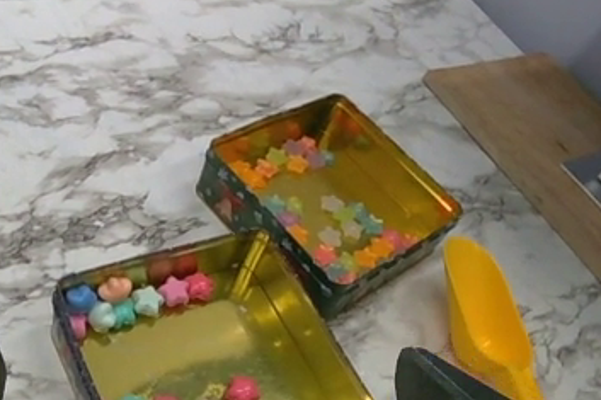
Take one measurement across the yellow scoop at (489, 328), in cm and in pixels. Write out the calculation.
Physical size ~ 6.1 cm
Edge pixels: (451, 344), (519, 317)
Size in the image = sqrt((519 - 451)**2 + (344 - 317)**2) = 73 px
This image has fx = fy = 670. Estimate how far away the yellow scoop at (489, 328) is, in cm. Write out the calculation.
Distance = focal length * physical size / size in the image = 670 * 6.1 / 73 = 56.0 cm
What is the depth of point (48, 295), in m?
0.49
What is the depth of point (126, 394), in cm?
46.0
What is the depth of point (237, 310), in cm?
52.3
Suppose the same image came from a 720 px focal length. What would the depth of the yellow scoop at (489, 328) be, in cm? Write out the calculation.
Distance = focal length * physical size / size in the image = 720 * 6.1 / 73 = 60.2 cm
